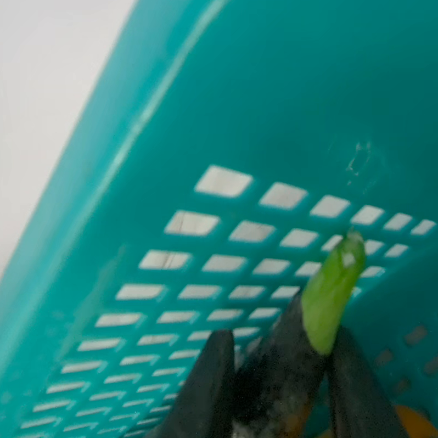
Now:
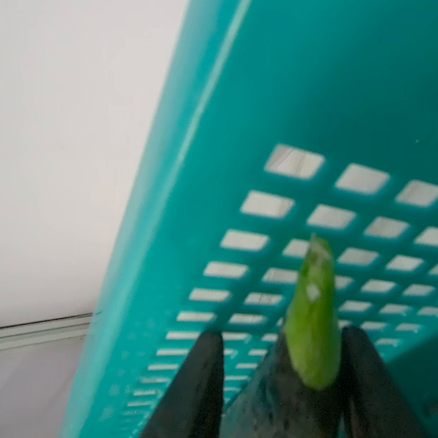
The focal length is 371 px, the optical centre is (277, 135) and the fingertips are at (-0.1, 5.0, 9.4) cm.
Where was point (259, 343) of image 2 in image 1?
[167, 362]
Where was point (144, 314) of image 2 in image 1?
[35, 349]
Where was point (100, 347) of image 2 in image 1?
out of view
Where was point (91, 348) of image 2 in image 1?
out of view
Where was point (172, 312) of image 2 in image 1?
[73, 342]
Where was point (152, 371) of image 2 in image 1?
[38, 411]
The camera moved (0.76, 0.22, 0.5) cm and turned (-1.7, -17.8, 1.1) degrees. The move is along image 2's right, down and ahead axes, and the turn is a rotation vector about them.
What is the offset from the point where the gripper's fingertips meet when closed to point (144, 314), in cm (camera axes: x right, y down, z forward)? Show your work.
Match in image 1: (35, 349)
Lens distortion: small
Corrected for the turn = (35, 349) rotated by (1.7, 17.8, -1.1) degrees = (181, 311)
Disparity in x = 181 − 144 = 37 px
Pixels from centre = 181 − 277 = -96 px
Depth = (focal length × move right − pixels from centre × move ahead) ÷ disparity = (371 × 0.76 − (-96) × 0.5) ÷ 37 = (281.96 − (-48)) ÷ 37 = 329.96 ÷ 37 = 8.9 cm
Right of the camera ≈ -3.2 cm
Down from the camera ≈ 4.0 cm
Offset = (right, down, depth) − fingertips = (-3.2, 4.0, 8.9) − (-0.1, 5.0, 9.4) = (-3.1, -1.0, -0.5) cm
Between the fingers? maybe
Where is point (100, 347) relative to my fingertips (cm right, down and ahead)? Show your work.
Match in image 1: out of view, so can't triangulate
Depth by eye ≈ 9.6 cm
Right of the camera ≈ -4.6 cm
Down from the camera ≈ 5.1 cm
Offset = (right, down, depth) − fingertips = (-4.6, 5.1, 9.6) − (-0.1, 5.0, 9.4) = (-4.5, 0.1, 0.2) cm
Between the fingers? maybe
